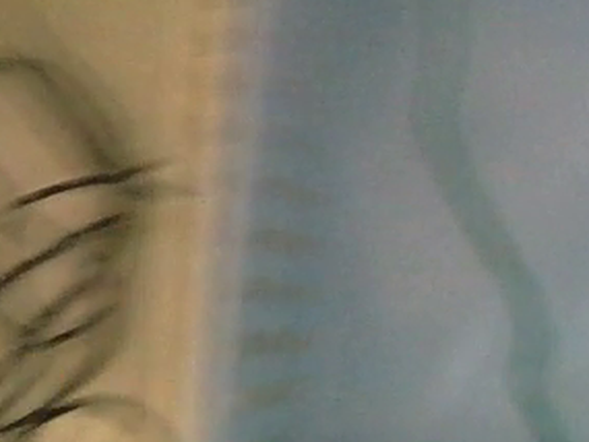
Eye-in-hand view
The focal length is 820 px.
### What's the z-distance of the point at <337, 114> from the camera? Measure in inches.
11.5 inches

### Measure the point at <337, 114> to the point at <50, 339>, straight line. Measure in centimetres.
13.5 centimetres

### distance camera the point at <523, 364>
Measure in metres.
0.265 metres

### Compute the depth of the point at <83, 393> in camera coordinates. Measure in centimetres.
30.3 centimetres

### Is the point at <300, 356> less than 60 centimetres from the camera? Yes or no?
Yes

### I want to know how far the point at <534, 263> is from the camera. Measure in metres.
0.269 metres

